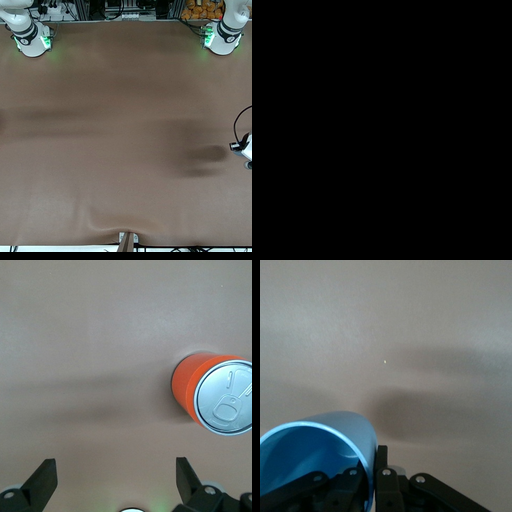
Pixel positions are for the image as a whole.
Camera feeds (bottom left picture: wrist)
Can you tell if the orange can @ [223, 396] is closer to the camera than pixel [245, 444]? Reply YES or NO.
YES.
Along the viewing direction, how far away is pixel [180, 446]? Reply in plain English.
I'd say 66.3 cm.
how far away is pixel [107, 487] from the camera in this shot
Reply in plain English.
That's 70.5 cm.
